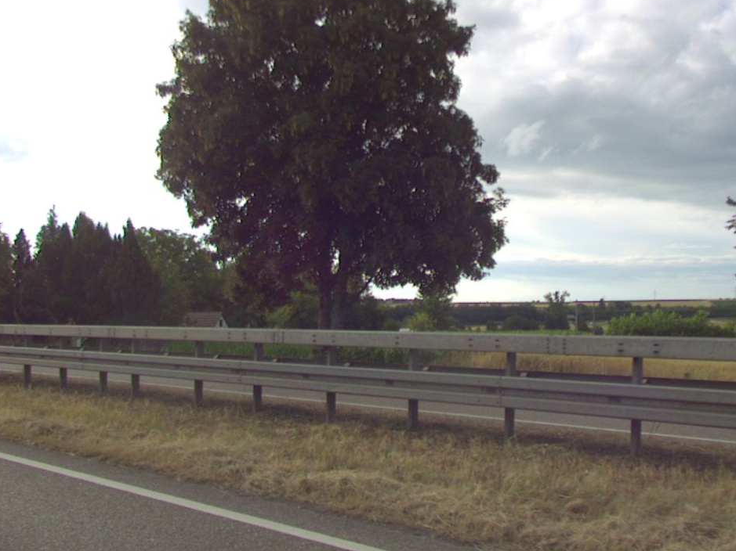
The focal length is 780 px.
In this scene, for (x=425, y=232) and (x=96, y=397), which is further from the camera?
(x=425, y=232)

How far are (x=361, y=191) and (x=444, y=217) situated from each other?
9.01ft

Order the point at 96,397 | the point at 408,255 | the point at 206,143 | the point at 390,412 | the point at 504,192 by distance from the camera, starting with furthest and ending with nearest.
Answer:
the point at 504,192 → the point at 206,143 → the point at 408,255 → the point at 96,397 → the point at 390,412

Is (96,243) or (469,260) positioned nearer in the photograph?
(469,260)

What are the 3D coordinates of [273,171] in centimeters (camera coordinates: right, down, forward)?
(-326, -344, 2676)

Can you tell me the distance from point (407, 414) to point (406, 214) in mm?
13145

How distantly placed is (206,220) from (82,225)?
2639 centimetres

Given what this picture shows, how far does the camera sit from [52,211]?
180ft

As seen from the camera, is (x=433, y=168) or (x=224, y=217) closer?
(x=433, y=168)

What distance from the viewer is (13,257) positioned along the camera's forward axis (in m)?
52.1

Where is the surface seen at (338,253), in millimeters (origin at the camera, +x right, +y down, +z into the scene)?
(-1046, -752, 27026)

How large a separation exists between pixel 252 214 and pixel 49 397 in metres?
16.4

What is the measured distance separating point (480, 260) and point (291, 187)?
6715 mm

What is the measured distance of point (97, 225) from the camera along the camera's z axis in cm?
5025

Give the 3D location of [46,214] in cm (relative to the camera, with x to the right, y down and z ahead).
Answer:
(-2242, -417, 5442)

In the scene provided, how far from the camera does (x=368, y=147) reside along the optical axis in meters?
24.4

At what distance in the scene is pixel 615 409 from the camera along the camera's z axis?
711 centimetres

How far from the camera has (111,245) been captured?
4786 centimetres

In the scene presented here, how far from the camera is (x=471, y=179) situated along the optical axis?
25649mm

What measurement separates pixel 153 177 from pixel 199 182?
4.12 metres

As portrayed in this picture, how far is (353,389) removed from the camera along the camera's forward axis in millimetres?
9177

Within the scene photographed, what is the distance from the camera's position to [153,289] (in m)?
47.9

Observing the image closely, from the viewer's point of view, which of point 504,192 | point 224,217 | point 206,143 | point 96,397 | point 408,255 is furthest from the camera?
point 224,217
